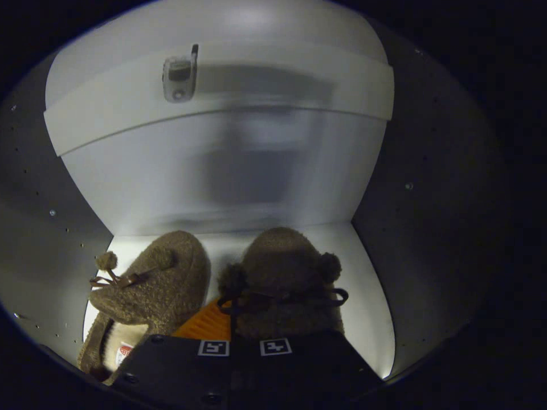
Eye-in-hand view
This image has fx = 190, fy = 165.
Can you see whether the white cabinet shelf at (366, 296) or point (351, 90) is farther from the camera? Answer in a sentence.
Between the white cabinet shelf at (366, 296) and point (351, 90), the more distant from the lens is the white cabinet shelf at (366, 296).
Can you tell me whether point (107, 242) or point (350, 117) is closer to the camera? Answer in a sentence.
Of point (107, 242) and point (350, 117), nearest the camera position is point (350, 117).
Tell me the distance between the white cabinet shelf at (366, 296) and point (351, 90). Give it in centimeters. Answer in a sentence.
The white cabinet shelf at (366, 296) and point (351, 90) are 20.7 cm apart.
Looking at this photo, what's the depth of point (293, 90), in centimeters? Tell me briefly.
The camera is separated from point (293, 90) by 10.4 cm.
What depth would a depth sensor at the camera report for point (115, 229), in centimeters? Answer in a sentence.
The estimated depth of point (115, 229) from the camera is 18.9 cm.
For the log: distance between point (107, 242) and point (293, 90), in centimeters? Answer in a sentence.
The actual distance between point (107, 242) and point (293, 90) is close to 30.2 cm.
